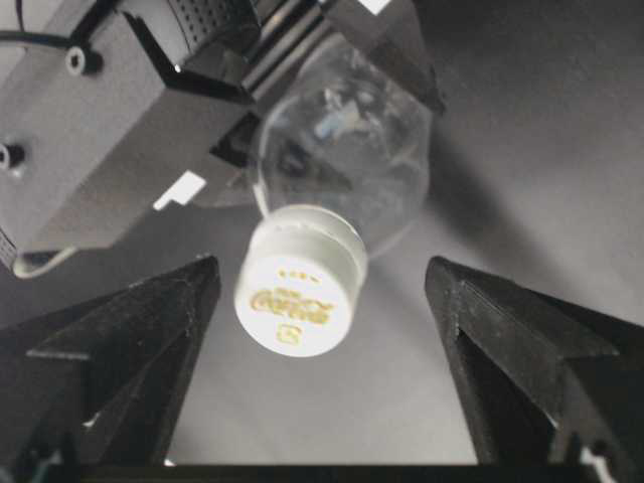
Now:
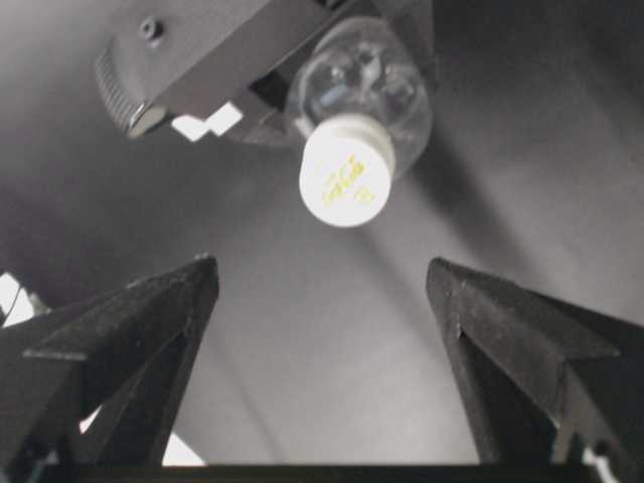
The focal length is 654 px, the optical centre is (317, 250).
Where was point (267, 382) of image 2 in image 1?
[291, 431]
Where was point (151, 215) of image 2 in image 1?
[143, 269]
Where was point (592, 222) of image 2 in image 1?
[643, 240]
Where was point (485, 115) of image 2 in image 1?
[503, 129]
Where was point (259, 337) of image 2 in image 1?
[276, 386]
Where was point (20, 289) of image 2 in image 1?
hidden
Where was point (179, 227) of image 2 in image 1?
hidden
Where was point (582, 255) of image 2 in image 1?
[634, 276]
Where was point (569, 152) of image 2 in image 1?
[608, 163]
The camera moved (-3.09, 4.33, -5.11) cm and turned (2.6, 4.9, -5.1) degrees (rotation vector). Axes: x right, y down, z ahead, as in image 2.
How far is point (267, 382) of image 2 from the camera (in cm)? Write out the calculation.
Match in image 1: (291, 431)
Lens distortion: small
With the camera's turn undone = (291, 431) rotated by (-2.6, -4.9, 5.1) degrees = (216, 459)
Shift in y = 459 − 382 = 77 px
Pixels from centre = 459 − 250 = 209 px
Depth = (focal length × move down − pixels from centre × move ahead) / shift = (654 × 4.33 − 209 × (-5.11)) / 77 = (2831.82 − (-1067.99)) / 77 = 3899.81 / 77 = 50.6 cm
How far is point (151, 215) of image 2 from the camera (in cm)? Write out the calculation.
Match in image 1: (143, 269)
Lens distortion: small
With the camera's turn undone = (143, 269) rotated by (-2.6, -4.9, 5.1) degrees = (79, 281)
Shift in x = 79 − 151 = -72 px
Pixels from centre = 79 − 317 = -238 px
Depth = (focal length × move right − pixels from centre × move ahead) / shift = (654 × (-3.09) − (-238) × (-5.11)) / (-72) = (-2020.86 − 1216.18) / (-72) = -3237.04 / (-72) = 45.0 cm
